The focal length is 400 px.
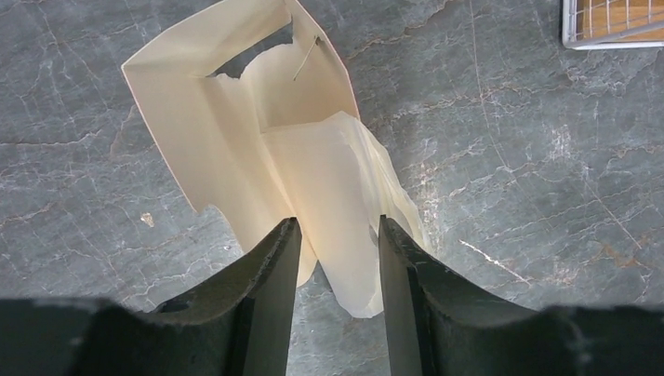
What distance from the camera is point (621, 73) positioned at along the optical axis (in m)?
0.263

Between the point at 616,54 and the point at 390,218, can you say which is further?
the point at 616,54

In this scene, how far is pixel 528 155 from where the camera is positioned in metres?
0.267

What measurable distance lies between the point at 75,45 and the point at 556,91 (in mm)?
296

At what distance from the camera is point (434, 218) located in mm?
268

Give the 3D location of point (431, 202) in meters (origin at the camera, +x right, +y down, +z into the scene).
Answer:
(0.066, 0.009, 0.265)

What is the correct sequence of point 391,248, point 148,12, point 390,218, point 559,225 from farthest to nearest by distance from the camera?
point 559,225, point 148,12, point 390,218, point 391,248

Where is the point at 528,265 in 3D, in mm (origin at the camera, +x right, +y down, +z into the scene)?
(140, 55, 282)

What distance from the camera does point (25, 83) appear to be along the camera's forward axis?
22.6 cm

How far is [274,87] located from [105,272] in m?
0.154

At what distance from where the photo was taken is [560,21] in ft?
0.827

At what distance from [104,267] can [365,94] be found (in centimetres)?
19.2

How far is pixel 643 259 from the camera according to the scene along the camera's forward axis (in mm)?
292

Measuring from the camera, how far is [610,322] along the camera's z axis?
0.106ft

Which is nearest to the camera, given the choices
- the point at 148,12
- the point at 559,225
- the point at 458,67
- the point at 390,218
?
the point at 390,218

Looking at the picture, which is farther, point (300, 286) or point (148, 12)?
point (300, 286)

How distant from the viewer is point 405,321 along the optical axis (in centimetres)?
8.6

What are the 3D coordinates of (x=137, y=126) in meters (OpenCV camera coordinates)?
(-0.114, -0.036, 0.237)

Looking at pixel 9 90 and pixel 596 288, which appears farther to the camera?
pixel 596 288

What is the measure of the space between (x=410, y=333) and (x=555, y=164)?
23.9cm

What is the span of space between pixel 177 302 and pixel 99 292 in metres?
0.214

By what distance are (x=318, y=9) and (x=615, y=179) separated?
0.235 metres

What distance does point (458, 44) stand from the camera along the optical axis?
0.248 metres
